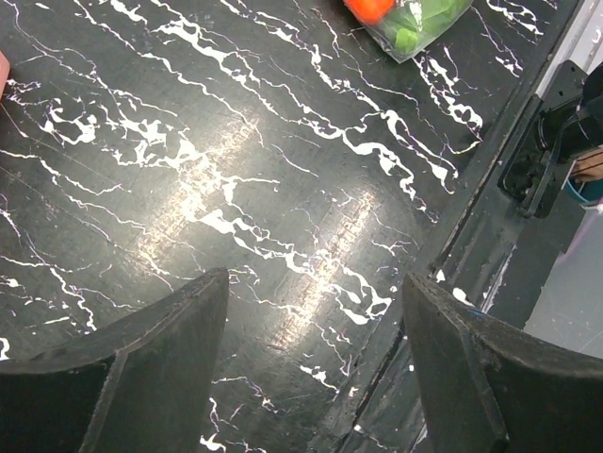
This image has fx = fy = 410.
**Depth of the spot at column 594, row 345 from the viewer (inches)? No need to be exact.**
18 in from the camera.

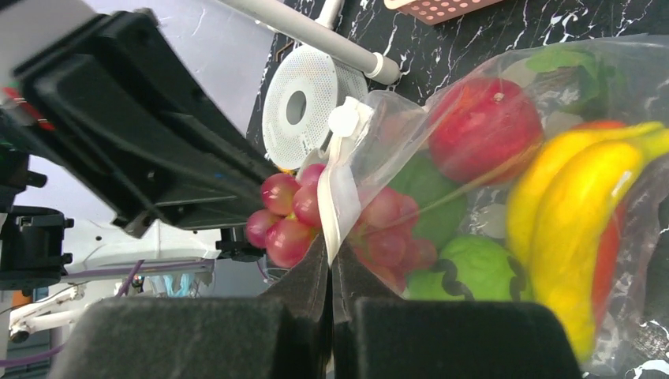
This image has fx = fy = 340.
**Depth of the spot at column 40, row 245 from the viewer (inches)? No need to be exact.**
16 in from the camera.

